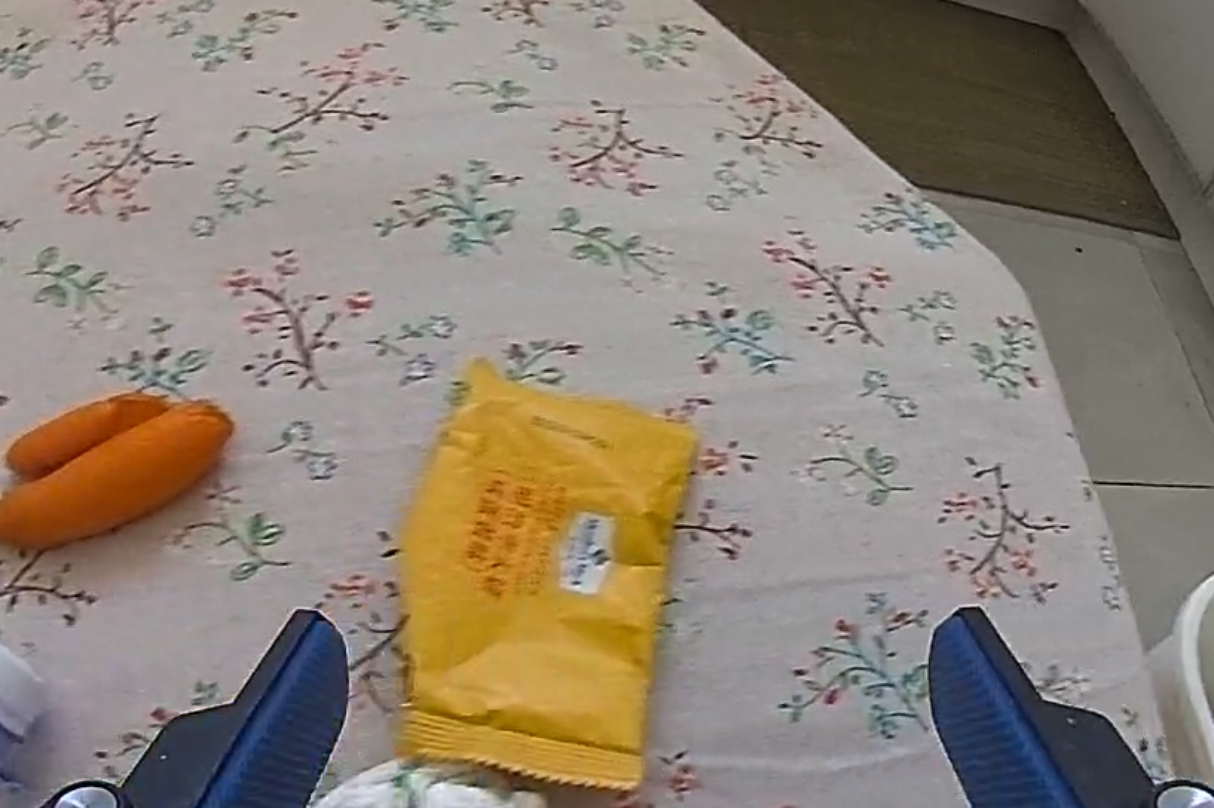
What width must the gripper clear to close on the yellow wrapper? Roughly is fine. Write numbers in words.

seventy-two millimetres

